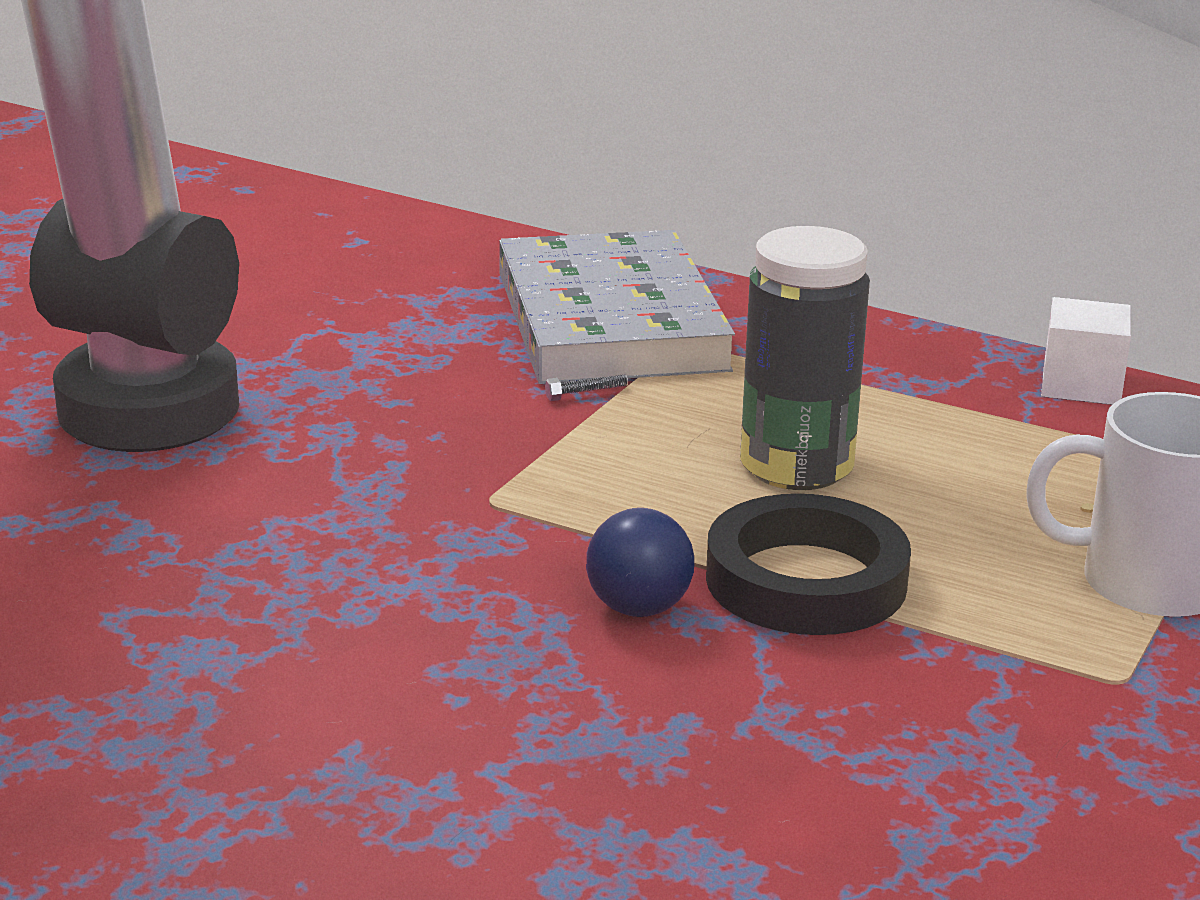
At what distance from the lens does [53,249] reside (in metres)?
1.179

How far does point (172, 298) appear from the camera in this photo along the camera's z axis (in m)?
1.167

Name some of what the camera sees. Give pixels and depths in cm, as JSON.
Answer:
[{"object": "ball", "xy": [640, 562], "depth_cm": 101.4}, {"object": "block", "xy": [1086, 351], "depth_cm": 127.0}]

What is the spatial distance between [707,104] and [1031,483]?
3.612 m

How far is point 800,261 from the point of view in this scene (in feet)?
3.629

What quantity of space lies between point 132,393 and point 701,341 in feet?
1.193

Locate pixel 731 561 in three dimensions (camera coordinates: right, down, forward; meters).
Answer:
(0.069, 0.059, 1.049)

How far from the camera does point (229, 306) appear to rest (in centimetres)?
122.5

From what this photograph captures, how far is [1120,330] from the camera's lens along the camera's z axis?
4.148ft

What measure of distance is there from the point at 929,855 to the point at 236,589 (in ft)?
1.317

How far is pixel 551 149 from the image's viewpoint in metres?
4.289

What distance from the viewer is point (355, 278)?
57.11 inches

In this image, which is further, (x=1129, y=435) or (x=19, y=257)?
(x=19, y=257)

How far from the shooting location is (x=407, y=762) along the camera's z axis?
3.059ft

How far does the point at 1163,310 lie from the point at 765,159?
3.346 feet

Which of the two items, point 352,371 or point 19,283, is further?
point 19,283

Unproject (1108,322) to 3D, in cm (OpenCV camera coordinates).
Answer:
(32.5, -8.1, 127.5)

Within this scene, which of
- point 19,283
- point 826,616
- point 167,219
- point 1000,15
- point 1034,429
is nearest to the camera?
point 826,616
